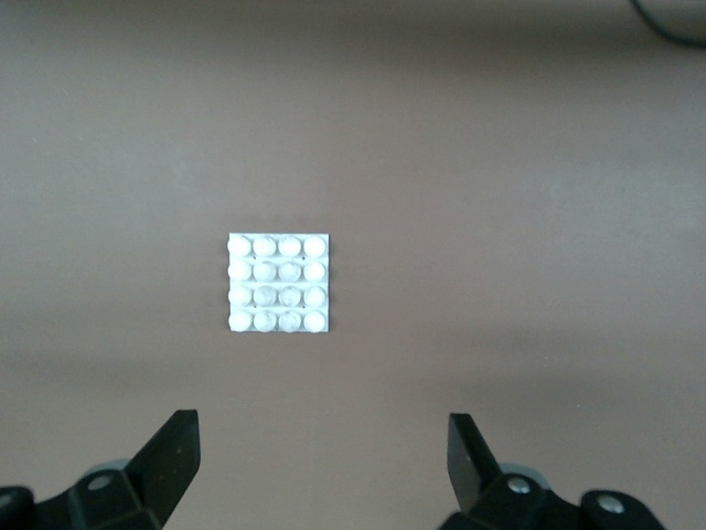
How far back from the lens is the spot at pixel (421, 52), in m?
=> 0.538m
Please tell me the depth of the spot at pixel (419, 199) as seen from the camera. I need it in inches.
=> 21.6in
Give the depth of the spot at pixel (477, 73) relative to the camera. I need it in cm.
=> 53.9cm
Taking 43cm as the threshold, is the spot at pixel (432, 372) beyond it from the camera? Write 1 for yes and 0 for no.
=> 1
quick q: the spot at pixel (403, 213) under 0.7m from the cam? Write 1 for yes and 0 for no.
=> 1
